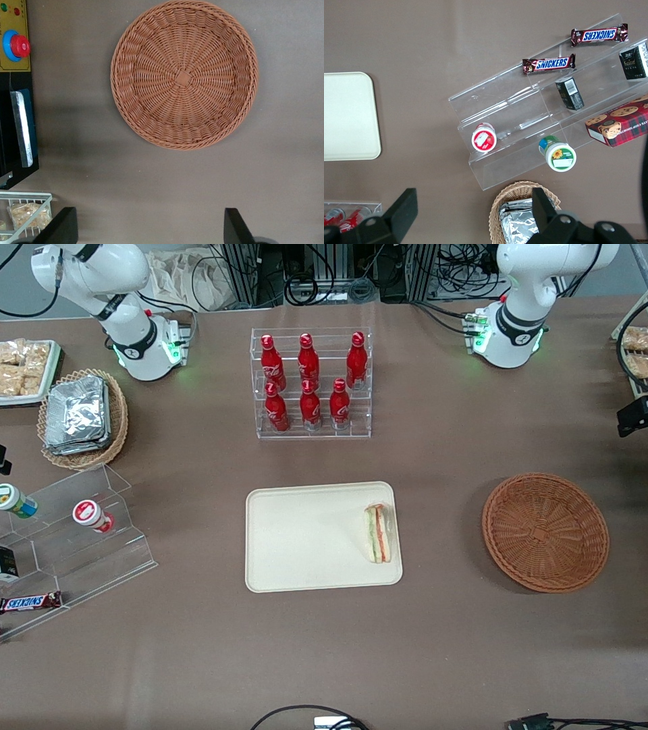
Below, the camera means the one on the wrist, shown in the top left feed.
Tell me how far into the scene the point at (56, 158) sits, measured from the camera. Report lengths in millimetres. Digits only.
631
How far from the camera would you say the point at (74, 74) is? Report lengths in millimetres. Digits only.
576
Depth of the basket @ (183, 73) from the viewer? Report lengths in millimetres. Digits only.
539
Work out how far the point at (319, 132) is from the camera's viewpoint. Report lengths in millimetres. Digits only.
552
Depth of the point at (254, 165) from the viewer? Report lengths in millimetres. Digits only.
586
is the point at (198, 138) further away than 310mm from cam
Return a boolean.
true
